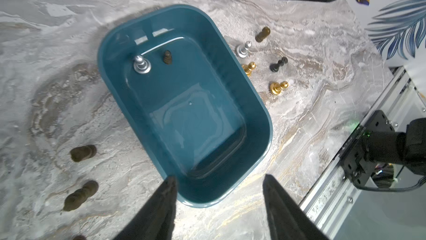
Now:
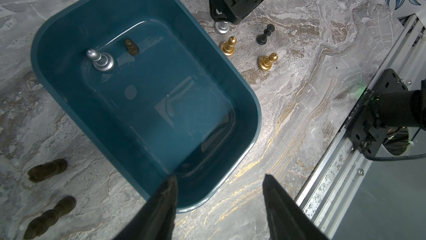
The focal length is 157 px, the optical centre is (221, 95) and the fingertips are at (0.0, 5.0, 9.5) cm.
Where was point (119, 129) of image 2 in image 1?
[147, 126]
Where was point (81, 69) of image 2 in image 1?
[124, 69]
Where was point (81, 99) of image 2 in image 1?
[124, 95]
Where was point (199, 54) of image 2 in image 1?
[222, 72]
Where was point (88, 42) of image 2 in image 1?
[133, 48]
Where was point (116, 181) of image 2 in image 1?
[136, 173]
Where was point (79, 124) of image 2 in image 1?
[127, 116]
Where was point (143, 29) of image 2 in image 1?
[178, 44]
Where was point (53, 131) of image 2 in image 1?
[89, 119]
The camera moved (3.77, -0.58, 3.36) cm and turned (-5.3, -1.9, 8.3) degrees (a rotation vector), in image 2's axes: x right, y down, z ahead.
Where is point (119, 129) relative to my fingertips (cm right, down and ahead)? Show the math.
In image 1: (147, 126)
Lens distortion: small
With the camera's turn undone = (147, 126) rotated by (5.3, 1.9, -8.3) degrees = (158, 120)
Parallax in x = 158 - 119 = 39 px
Pixels from centre = 158 - 221 = -63 px
Depth = (focal length * move right - pixels from centre * move ahead) / parallax = (157 * 3.77 - (-63) * 3.36) / 39 = (591.89 - (-211.68)) / 39 = 803.57 / 39 = 20.6 cm
Right of the camera ≈ -13.4 cm
Down from the camera ≈ 4.2 cm
From the fingertips = (right, down, depth) - fingertips = (-13.4, 4.2, 20.6) - (0.0, 5.0, 9.5) = (-13.4, -0.8, 11.1) cm
Between the fingers? no
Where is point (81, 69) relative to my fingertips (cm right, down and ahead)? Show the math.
In image 1: (124, 69)
Lens distortion: small
With the camera's turn undone = (124, 69) rotated by (5.3, 1.9, -8.3) degrees = (126, 69)
Parallax in x = 126 - 81 = 45 px
Pixels from centre = 126 - 221 = -95 px
Depth = (focal length * move right - pixels from centre * move ahead) / parallax = (157 * 3.77 - (-95) * 3.36) / 45 = (591.89 - (-319.2)) / 45 = 911.09 / 45 = 20.2 cm
Right of the camera ≈ -18.0 cm
Down from the camera ≈ -3.0 cm
From the fingertips = (right, down, depth) - fingertips = (-18.0, -3.0, 20.2) - (0.0, 5.0, 9.5) = (-18.0, -8.0, 10.7) cm
Between the fingers? no
